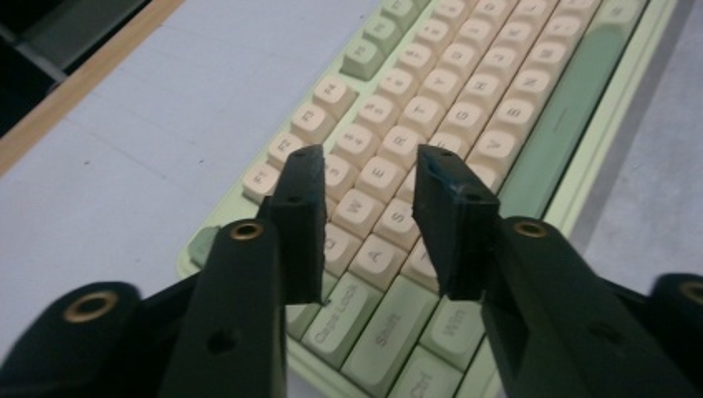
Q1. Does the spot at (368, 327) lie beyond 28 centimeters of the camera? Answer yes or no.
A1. no

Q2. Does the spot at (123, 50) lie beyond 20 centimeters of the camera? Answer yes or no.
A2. yes

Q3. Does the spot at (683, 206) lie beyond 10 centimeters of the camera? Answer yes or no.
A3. yes

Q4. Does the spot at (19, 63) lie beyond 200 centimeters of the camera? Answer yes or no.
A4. no

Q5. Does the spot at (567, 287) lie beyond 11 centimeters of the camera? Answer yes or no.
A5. no

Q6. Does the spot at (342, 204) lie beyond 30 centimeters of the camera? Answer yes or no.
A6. no

